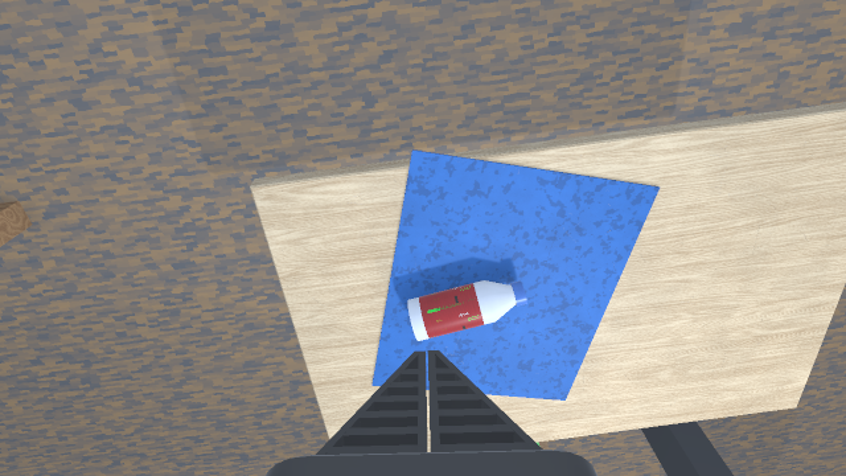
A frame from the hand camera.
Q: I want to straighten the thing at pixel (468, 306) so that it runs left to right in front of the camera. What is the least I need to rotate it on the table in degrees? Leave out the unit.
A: 15
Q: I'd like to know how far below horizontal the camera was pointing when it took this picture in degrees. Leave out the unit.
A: 61
